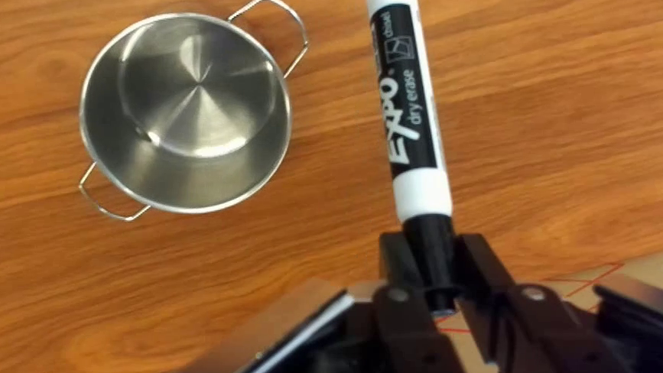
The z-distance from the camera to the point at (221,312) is 386 millimetres.
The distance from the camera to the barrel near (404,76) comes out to 172 millimetres.
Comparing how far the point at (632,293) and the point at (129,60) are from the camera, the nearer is the point at (632,293).
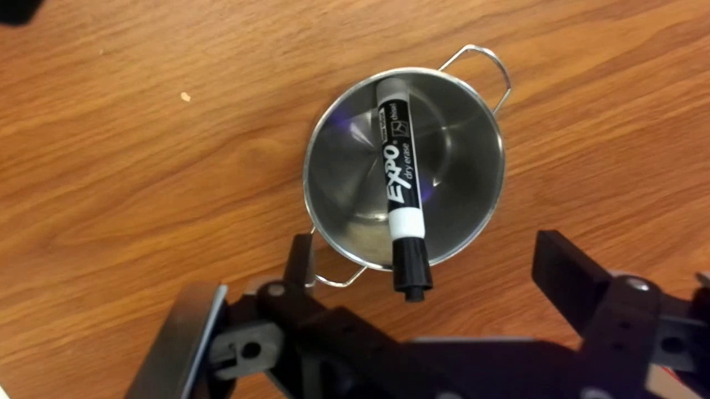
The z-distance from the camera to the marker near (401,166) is 185 millimetres.
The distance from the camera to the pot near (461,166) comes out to 228 millimetres.
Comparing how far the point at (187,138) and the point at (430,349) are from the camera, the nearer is the point at (430,349).
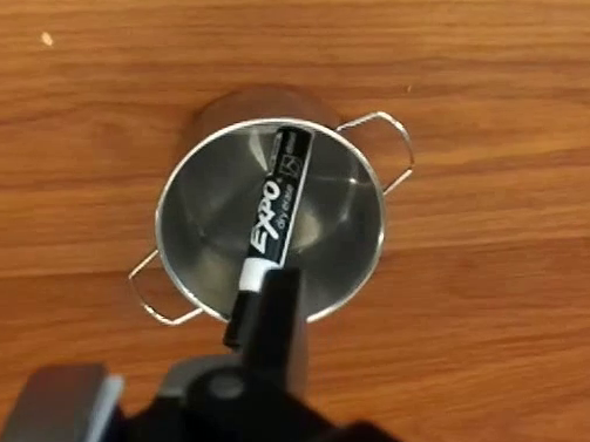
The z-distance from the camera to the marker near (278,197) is 375 millimetres.
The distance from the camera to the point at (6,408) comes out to 467 millimetres.
